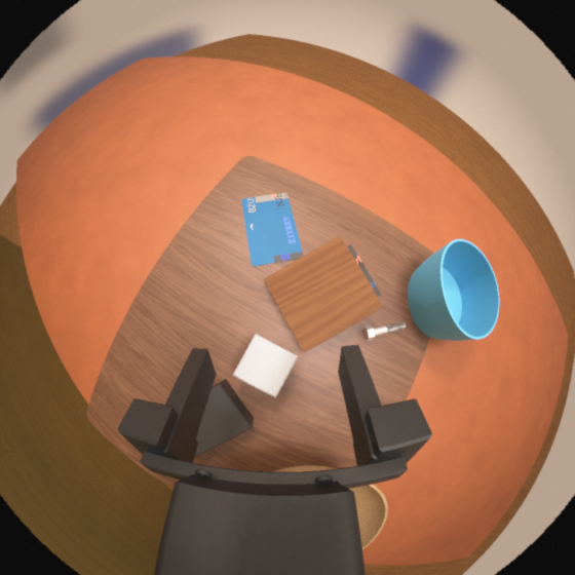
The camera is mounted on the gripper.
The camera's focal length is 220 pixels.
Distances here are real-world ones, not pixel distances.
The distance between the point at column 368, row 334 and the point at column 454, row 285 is 0.151 meters.
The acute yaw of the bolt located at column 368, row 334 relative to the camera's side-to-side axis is 8 deg.
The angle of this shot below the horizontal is 75 deg.
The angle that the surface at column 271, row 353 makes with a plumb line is 90 deg.
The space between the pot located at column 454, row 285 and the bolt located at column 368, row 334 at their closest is 0.017 meters.
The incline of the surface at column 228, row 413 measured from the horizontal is 0 deg.
